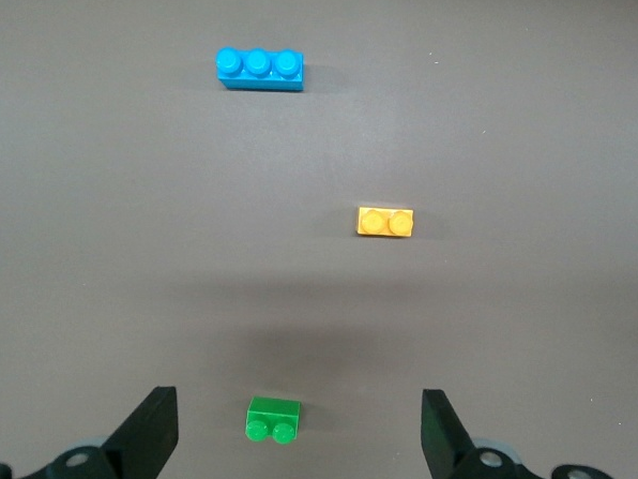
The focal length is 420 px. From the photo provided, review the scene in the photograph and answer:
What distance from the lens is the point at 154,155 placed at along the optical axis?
505mm

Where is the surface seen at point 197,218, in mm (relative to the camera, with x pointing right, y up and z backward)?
(-149, 26, -514)

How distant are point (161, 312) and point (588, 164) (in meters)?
0.57

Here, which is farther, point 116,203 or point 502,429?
point 502,429

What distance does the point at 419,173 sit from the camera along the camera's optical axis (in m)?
0.51

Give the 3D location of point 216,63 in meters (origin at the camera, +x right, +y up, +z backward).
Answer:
(-0.110, 0.190, -0.450)

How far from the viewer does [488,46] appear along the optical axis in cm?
49.2

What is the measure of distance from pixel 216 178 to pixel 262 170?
0.06 meters

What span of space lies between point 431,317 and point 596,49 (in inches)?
15.09

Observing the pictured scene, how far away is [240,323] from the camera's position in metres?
0.53

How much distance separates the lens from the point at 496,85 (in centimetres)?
49.7

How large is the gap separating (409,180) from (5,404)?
1.937 ft

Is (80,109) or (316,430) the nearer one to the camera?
(80,109)

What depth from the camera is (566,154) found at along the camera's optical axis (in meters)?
0.51

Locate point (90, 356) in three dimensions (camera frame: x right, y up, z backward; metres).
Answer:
(-0.293, -0.150, -0.533)

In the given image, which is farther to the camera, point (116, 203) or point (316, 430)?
point (316, 430)

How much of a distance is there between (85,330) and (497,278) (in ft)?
1.74

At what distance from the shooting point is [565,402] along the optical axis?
0.54 meters

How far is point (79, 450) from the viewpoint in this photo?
0.362 ft

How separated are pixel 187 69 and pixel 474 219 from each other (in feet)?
1.29

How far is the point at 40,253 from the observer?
0.52 m
